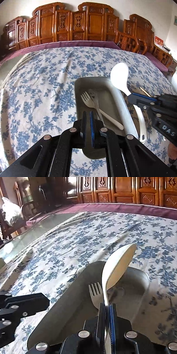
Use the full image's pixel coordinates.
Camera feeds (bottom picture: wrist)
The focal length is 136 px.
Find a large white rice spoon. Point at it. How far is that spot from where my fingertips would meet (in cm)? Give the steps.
Where the fingertips would meet: pixel (108, 311), depth ≈ 12.9 cm
Large white rice spoon: pixel (118, 266), depth ≈ 13.9 cm
Ahead = object depth - fingertip depth = 13.9 - 12.9 = 1.0 cm
Right of the fingertips ≈ 1.0 cm
Down from the fingertips ≈ -4.4 cm
Straight-line distance = sqrt(ahead^2 + right^2 + down^2) = sqrt(1.0^2 + 1.0^2 + (-4.4)^2) = 4.6 cm
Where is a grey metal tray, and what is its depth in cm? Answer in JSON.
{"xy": [55, 315], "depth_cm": 20.6}
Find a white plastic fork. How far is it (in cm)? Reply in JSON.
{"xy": [94, 295], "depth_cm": 24.5}
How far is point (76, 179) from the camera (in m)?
1.334
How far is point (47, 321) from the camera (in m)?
0.190
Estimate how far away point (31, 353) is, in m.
0.057
